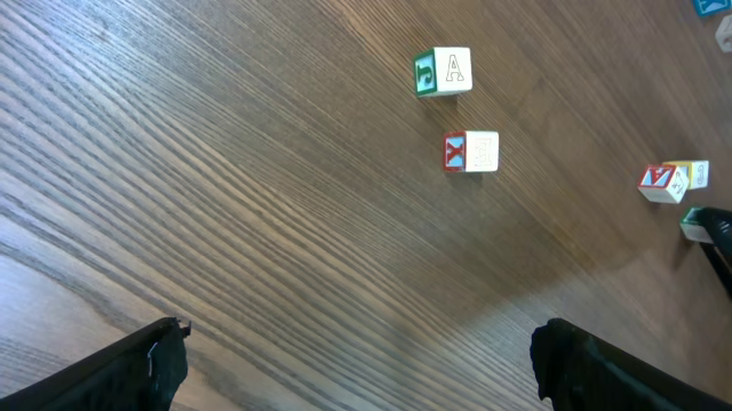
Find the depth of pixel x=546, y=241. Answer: 0.35m
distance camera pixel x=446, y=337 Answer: 0.32m
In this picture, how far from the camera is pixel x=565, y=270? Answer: 0.37m
